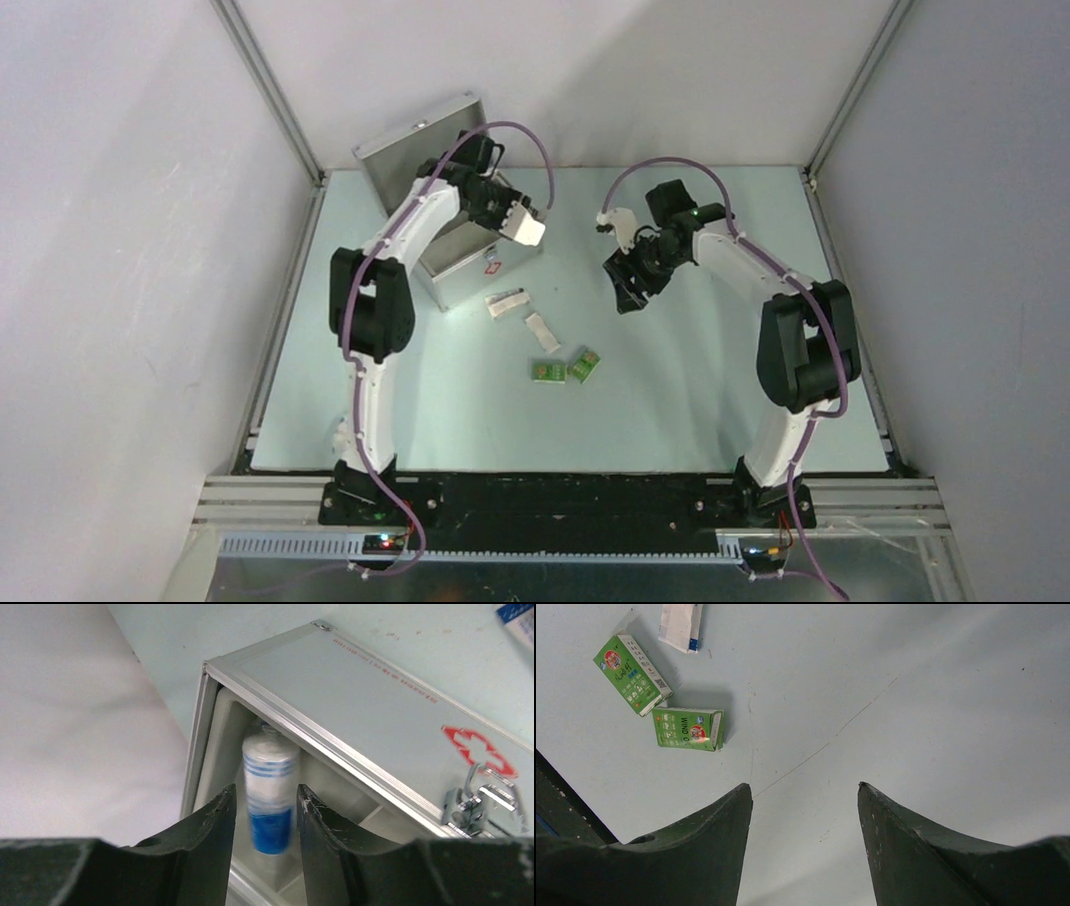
The open medicine kit at (x=378, y=699), relative to the gripper: left side or right side?
=> right
